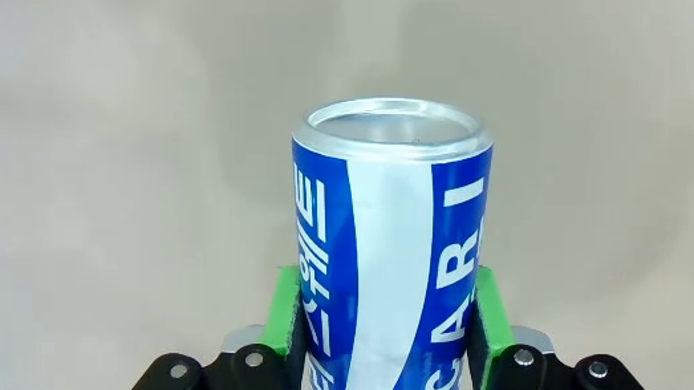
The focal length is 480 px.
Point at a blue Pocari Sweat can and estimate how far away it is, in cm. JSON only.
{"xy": [389, 170], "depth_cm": 9.9}
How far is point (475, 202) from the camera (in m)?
0.110
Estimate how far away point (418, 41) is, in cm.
23.6
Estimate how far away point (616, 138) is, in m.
0.266
